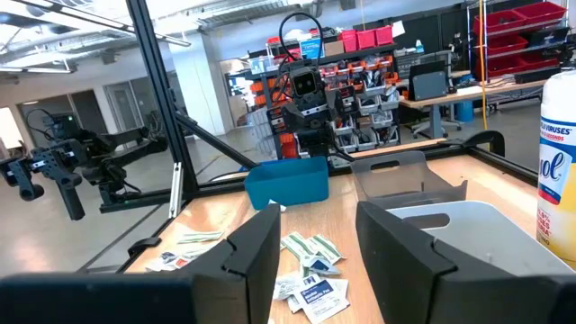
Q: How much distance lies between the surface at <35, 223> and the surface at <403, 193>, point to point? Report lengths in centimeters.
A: 435
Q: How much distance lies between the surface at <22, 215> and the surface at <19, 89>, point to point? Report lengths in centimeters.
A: 185
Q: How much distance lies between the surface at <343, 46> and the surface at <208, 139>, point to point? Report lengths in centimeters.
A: 165
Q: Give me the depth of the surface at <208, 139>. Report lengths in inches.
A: 29
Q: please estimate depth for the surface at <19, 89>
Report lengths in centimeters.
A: 420
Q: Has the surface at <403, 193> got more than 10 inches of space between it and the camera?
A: Yes
